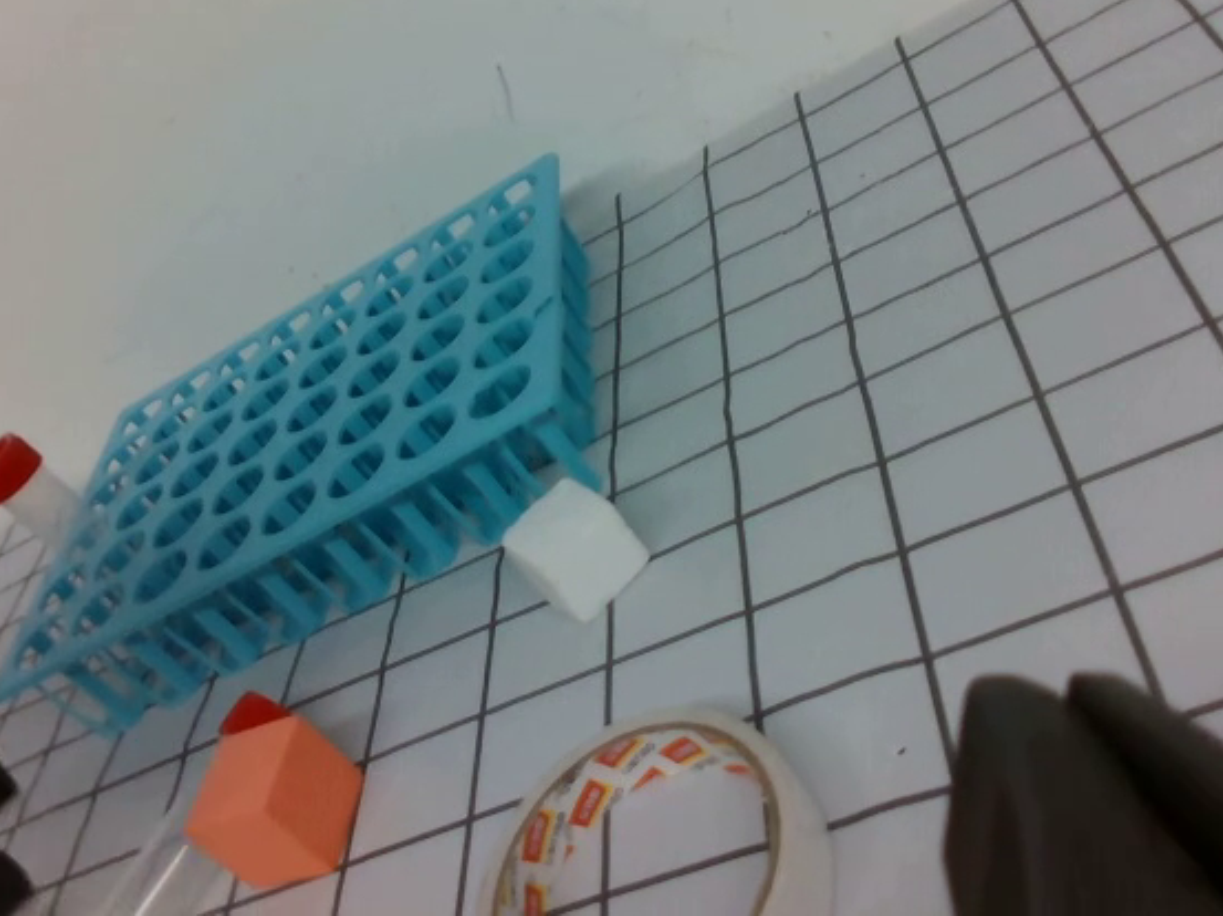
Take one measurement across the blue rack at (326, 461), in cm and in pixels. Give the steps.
Physical size ≈ 27.0 cm
Opposite edges: (6, 660), (584, 312)
Apparent size = sqrt((584 - 6)^2 + (660 - 312)^2) = 675 px
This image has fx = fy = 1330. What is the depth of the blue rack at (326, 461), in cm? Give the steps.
Depth = focal length * physical size / apparent size = 1330 * 27.0 / 675 = 53.2 cm
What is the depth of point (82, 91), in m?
0.645
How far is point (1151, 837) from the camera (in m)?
0.086
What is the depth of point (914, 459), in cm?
38.8
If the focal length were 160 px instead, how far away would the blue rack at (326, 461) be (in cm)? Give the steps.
Depth = focal length * physical size / apparent size = 160 * 27.0 / 675 = 6.4 cm
